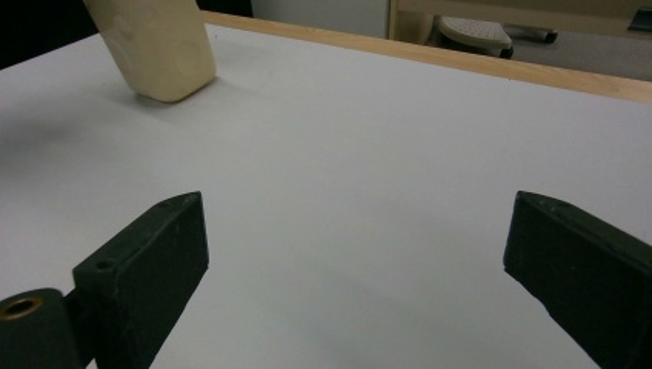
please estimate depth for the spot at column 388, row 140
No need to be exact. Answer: Its depth is about 29 cm.
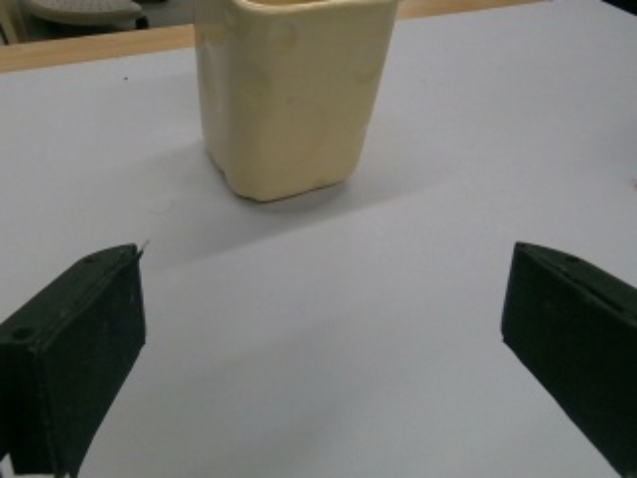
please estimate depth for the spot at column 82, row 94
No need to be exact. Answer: Its depth is about 30 cm.
